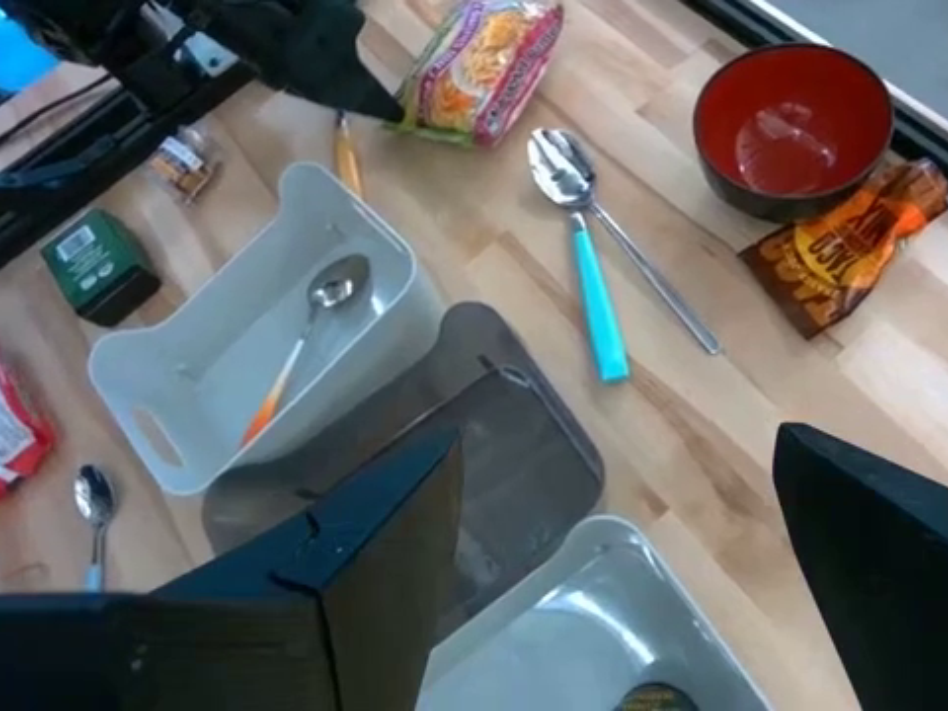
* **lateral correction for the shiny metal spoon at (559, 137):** left
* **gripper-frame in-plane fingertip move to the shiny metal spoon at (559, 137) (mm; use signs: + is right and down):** (-19, -37)
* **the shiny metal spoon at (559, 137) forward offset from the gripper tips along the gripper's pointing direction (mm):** 387
